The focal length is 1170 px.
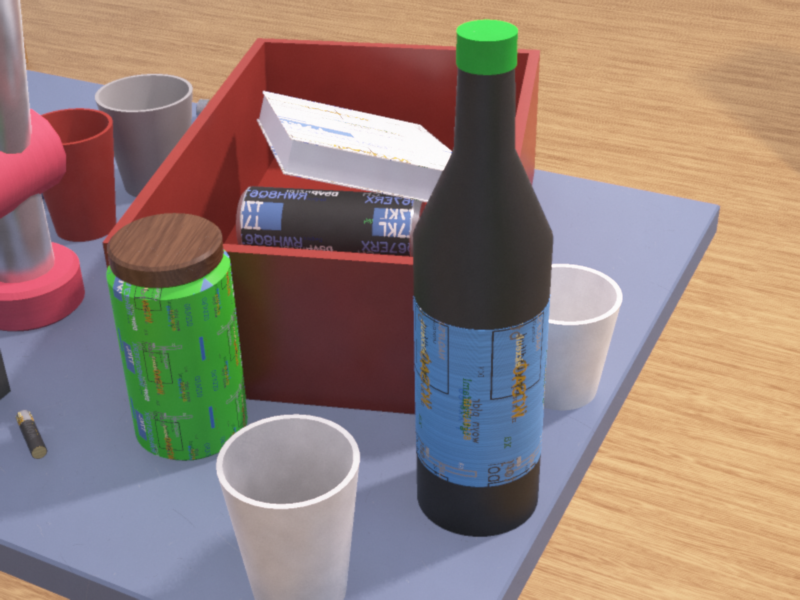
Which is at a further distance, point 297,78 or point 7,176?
point 297,78

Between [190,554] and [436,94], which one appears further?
[436,94]

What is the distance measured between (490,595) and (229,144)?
486 mm

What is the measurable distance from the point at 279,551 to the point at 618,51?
300.2cm

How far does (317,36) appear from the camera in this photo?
11.662 ft

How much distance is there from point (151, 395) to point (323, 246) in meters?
0.181

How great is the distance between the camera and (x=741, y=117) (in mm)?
2999

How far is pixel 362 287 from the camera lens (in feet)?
2.471

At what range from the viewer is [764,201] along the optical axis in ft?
8.592

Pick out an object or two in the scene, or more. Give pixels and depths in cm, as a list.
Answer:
- can (327, 220): 84.1 cm
- jar (177, 334): 70.6 cm

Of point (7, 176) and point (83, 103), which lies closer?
point (7, 176)

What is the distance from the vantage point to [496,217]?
23.52 inches

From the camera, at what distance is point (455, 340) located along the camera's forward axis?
62.9 centimetres

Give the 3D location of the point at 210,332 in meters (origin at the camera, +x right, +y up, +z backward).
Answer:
(-0.116, -0.020, -0.717)

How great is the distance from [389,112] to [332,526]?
0.564 meters

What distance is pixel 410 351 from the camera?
77.4 cm

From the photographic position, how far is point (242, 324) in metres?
0.786

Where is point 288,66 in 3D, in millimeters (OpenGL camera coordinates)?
(-103, 216, -1083)
